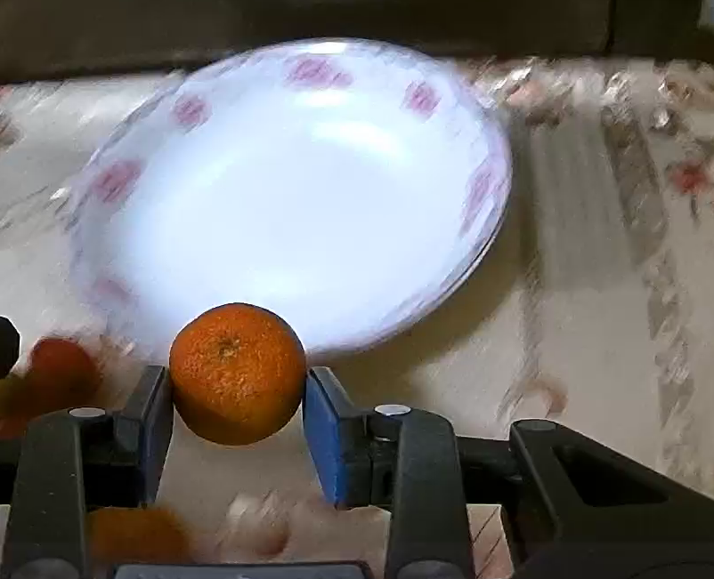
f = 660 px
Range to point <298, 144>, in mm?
about 300 millimeters
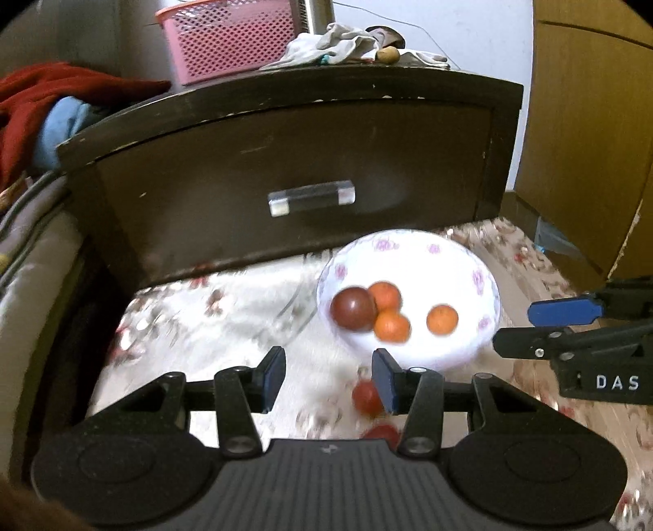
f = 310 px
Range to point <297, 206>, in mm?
about 306 millimeters
